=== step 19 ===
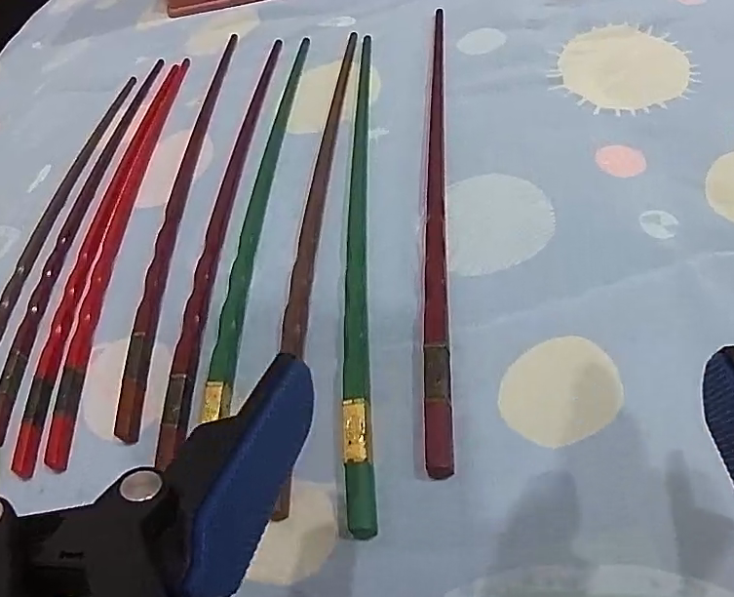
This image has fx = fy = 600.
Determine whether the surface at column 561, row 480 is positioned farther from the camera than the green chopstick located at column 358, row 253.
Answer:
no
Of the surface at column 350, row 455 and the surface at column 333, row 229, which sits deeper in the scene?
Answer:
the surface at column 333, row 229
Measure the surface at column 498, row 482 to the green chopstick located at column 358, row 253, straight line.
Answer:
~93 millimeters
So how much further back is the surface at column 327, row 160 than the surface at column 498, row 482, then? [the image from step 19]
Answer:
~89 millimeters
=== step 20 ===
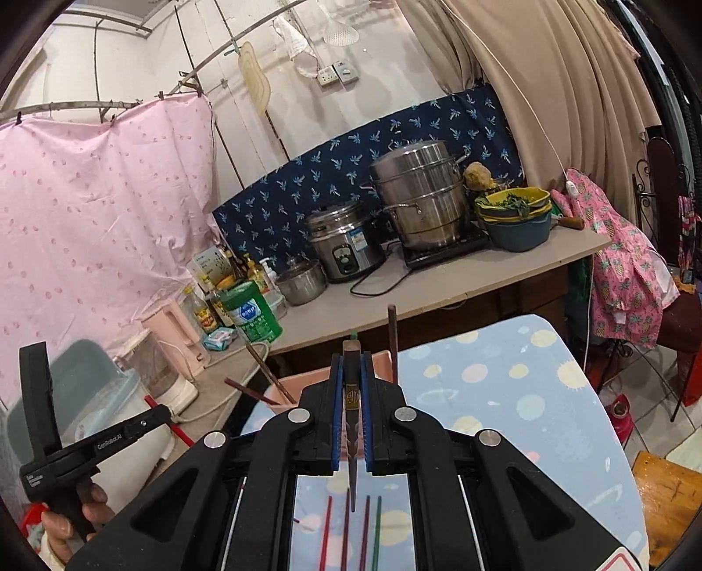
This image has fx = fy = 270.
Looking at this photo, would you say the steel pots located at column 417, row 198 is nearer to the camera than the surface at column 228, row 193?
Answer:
yes
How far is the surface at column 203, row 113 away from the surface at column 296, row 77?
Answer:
~507 millimeters
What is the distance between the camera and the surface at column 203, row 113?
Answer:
~1003 millimeters
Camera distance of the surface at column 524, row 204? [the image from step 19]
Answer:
~208 millimeters
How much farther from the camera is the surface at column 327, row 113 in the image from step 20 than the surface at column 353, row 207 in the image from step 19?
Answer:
833 millimeters
